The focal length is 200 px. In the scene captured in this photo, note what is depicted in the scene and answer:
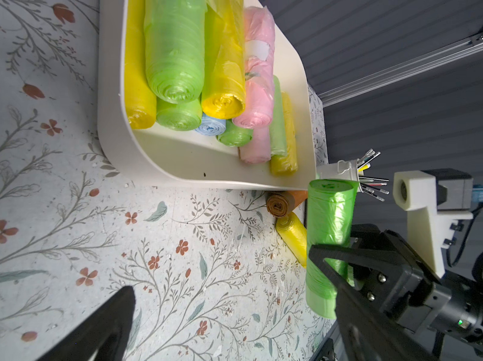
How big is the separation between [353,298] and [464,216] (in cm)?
16.2

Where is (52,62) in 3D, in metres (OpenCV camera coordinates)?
(-0.153, -0.090, 0.158)

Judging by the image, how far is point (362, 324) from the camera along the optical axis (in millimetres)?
78

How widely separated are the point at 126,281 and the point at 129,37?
0.200 m

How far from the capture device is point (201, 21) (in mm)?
178

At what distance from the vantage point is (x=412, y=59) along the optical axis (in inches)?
25.93

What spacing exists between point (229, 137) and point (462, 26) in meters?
0.726

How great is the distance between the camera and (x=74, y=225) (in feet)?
0.513

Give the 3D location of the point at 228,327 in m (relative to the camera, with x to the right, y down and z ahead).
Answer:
(-0.019, 0.187, 0.275)

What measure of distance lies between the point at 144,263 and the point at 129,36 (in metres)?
0.193

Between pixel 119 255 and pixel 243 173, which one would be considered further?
pixel 243 173

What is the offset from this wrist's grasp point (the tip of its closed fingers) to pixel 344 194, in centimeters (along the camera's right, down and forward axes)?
(9.9, -3.9, 9.7)

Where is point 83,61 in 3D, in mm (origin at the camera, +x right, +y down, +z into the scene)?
(-142, -100, 175)

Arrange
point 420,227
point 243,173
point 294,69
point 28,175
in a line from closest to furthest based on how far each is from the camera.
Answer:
point 28,175 < point 420,227 < point 243,173 < point 294,69

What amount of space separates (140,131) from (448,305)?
0.319 metres

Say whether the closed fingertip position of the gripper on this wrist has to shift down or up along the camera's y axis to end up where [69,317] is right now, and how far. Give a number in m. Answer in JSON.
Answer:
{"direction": "down", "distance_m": 0.047}

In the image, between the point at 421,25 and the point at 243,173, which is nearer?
the point at 243,173

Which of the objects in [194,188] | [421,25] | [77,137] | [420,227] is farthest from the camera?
[421,25]

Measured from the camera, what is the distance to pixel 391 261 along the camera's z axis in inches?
7.06

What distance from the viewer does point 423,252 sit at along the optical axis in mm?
196

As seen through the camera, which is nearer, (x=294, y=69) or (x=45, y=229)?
(x=45, y=229)

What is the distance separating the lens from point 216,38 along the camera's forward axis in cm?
20.5

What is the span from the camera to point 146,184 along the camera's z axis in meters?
0.197

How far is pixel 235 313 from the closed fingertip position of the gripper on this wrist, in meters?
0.233

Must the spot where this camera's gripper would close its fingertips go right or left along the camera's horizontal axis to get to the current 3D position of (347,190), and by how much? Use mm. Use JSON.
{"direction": "right", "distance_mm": 102}

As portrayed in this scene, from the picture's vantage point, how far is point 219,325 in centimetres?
26.4

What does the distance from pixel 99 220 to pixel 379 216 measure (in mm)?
784
